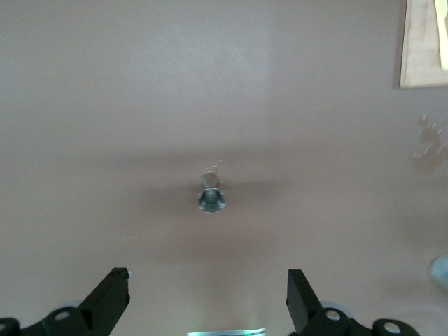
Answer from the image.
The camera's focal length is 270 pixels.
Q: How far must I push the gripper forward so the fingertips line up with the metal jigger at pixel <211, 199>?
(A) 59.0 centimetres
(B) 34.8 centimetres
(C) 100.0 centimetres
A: (B)
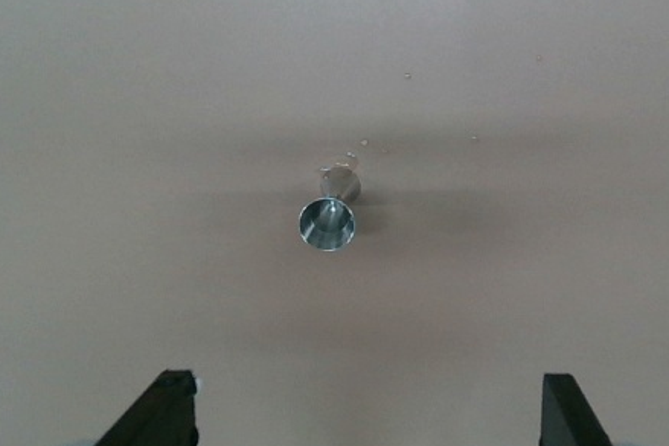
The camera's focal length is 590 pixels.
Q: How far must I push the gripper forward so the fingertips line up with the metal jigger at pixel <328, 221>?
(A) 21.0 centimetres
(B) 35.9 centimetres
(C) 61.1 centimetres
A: (B)
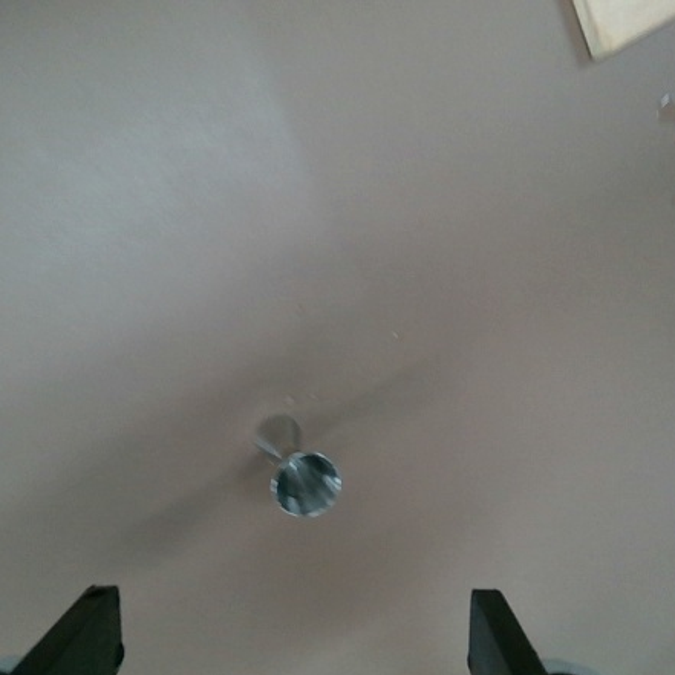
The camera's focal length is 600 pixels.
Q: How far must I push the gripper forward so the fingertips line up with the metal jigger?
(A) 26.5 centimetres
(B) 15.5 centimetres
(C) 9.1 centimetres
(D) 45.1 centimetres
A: (A)
